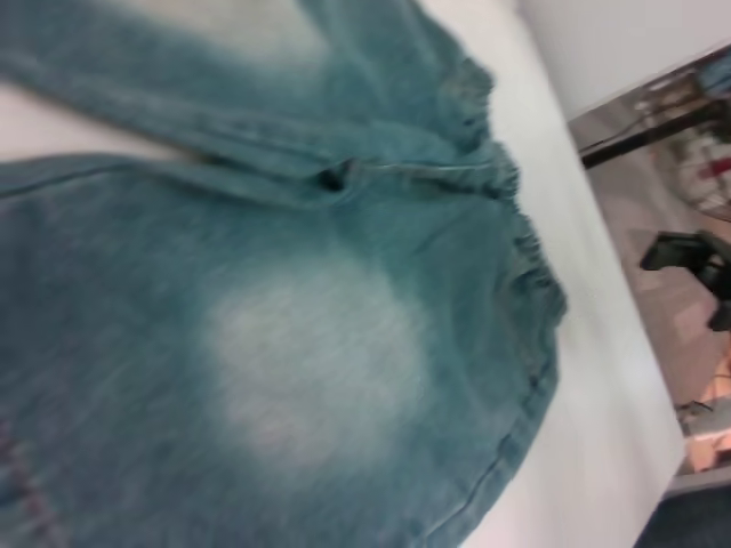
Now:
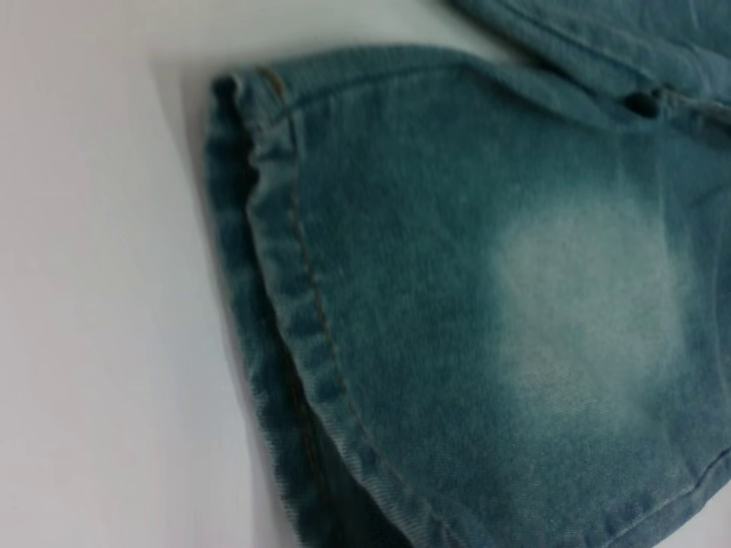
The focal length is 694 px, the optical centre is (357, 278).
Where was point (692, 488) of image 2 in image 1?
[464, 504]
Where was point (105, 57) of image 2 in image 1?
out of view
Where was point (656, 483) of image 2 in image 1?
[424, 508]
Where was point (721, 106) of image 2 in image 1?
[413, 167]
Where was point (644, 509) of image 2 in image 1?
[415, 536]
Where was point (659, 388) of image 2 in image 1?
[411, 421]
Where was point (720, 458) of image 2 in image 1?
[489, 471]
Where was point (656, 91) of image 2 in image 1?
[345, 165]
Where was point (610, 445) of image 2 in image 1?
[367, 483]
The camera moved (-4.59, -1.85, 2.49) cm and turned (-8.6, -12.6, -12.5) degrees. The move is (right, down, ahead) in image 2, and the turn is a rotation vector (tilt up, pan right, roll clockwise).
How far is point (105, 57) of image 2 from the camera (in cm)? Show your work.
Match in image 1: out of view, so can't triangulate
Estimated depth ~ 15.0 cm
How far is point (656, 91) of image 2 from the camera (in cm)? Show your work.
Match in image 1: (345, 165)
Lens distortion: small
With the camera's turn undone = (345, 165) rotated by (8.6, 12.6, 12.5) degrees = (540, 68)
Disparity in x = 540 - 656 = -116 px
Pixels from centre = 540 - 357 = 183 px
Depth = (focal length * move right - pixels from centre * move ahead) / disparity = (694 * (-4.59) - 183 * 2.49) / (-116) = (-3185.46 - 455.67) / (-116) = -3641.13 / (-116) = 31.4 cm
